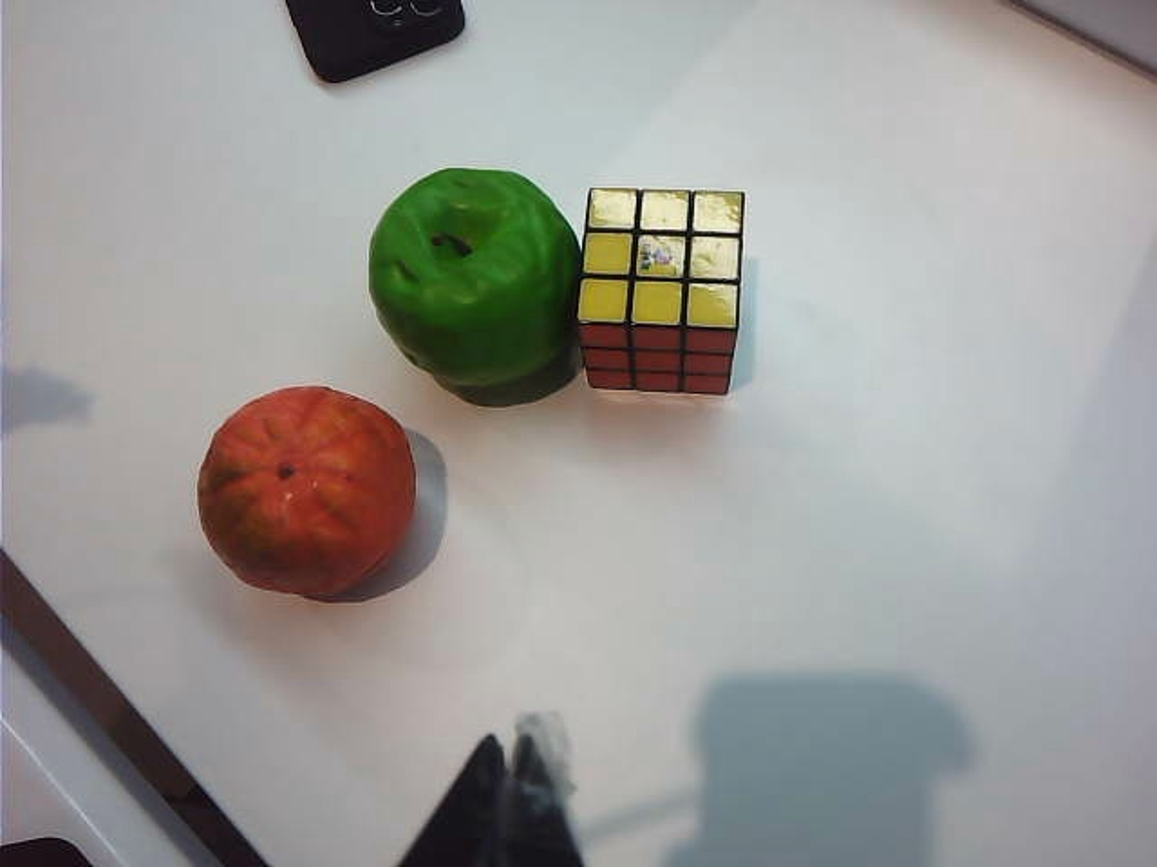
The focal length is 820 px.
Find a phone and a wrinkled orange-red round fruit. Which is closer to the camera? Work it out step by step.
Phone: pixel (351, 37), depth ≈ 40.2 cm
Wrinkled orange-red round fruit: pixel (308, 470), depth ≈ 26.4 cm
Comparison: 26.4 < 40.2
Closer: wrinkled orange-red round fruit
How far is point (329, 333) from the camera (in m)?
0.359
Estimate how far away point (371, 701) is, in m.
0.305
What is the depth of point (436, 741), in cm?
29.8
